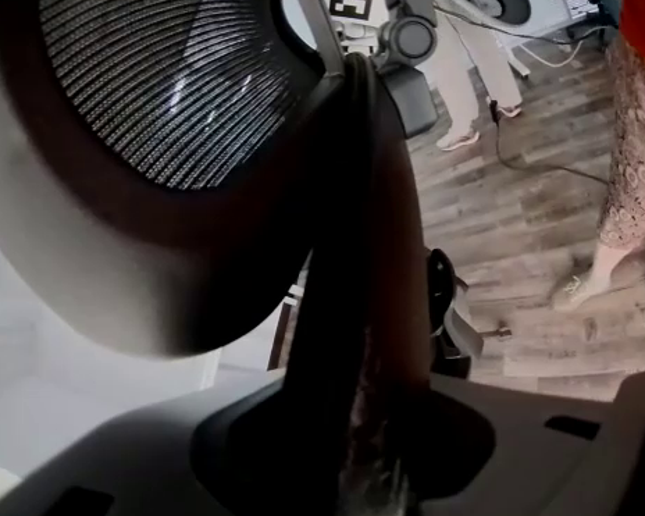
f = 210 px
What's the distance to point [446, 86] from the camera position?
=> About 884 mm.
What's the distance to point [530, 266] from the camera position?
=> About 627 mm.
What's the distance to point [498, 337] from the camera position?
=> About 642 mm.
